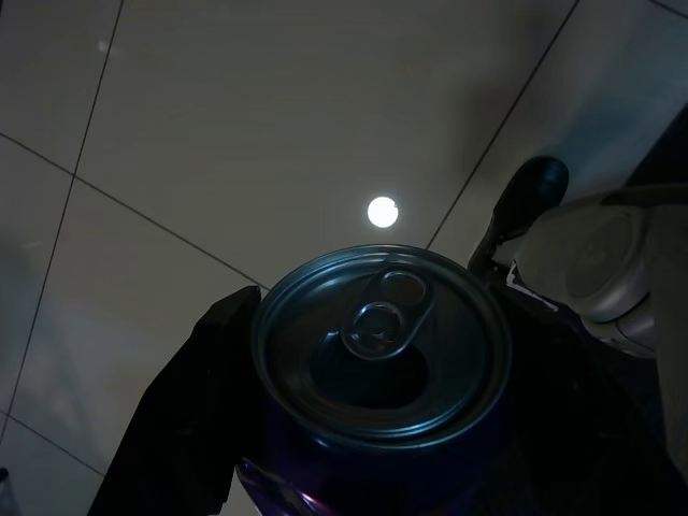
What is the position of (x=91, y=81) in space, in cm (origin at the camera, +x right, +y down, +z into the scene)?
(-38.3, -26.2, 64.9)

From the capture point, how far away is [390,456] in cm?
6.4

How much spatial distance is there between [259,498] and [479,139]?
20.38 inches

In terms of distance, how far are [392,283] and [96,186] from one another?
2.421 ft

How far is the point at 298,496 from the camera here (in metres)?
0.070

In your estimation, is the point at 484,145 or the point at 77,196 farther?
the point at 77,196

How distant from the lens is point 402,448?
0.211 ft

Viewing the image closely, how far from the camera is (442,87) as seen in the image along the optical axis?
523 millimetres

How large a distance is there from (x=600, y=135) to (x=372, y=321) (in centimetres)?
52.5

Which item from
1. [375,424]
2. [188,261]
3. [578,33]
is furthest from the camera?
[188,261]

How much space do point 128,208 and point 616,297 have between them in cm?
66.9

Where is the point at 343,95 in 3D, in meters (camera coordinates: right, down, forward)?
(-0.006, -0.204, 0.553)

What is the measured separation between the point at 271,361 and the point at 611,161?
0.543m

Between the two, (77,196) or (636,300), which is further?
(77,196)

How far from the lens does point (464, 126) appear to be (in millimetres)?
528

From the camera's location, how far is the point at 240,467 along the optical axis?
0.075m

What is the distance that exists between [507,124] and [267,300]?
1.653 ft

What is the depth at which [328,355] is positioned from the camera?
79 millimetres

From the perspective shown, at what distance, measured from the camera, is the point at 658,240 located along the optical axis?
0.677 feet

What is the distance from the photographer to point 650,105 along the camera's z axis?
1.581 ft

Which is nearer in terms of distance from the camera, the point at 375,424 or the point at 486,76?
the point at 375,424

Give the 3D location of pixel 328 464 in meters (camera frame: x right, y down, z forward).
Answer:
(-0.003, 0.032, 0.066)

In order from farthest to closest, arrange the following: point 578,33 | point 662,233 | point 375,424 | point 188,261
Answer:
1. point 188,261
2. point 578,33
3. point 662,233
4. point 375,424
